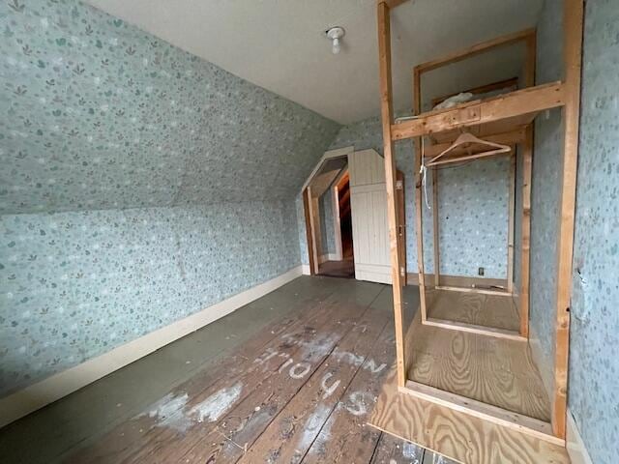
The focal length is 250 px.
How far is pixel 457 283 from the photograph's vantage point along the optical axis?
3.24m

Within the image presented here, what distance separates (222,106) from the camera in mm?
2152

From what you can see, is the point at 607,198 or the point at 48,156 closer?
the point at 607,198

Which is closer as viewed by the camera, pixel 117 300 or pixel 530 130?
pixel 530 130

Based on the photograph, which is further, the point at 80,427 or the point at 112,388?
the point at 112,388

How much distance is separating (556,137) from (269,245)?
323cm

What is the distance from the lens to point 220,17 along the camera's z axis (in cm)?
145

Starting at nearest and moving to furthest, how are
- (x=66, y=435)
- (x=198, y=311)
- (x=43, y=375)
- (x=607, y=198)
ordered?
(x=607, y=198) → (x=66, y=435) → (x=43, y=375) → (x=198, y=311)

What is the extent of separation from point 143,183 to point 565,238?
281 cm

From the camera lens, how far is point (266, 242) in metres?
3.80

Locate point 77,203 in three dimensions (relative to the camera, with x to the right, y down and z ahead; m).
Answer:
(-1.76, -0.22, 1.93)

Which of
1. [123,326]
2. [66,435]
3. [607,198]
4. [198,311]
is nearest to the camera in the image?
[607,198]

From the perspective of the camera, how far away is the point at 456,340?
212cm

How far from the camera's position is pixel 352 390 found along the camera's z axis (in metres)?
1.70

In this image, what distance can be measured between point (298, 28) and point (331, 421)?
7.89 feet

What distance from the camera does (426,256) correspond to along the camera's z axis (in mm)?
3479

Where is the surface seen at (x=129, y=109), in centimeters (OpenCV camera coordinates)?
(-120, -81, 168)

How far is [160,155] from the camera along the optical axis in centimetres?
209

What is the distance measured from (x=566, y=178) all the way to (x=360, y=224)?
107 inches

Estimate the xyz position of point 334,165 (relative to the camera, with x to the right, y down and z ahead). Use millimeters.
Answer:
(456, -1225, 4680)

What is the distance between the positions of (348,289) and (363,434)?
223 centimetres

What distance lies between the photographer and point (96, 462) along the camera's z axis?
137cm

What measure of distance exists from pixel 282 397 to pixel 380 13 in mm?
2406
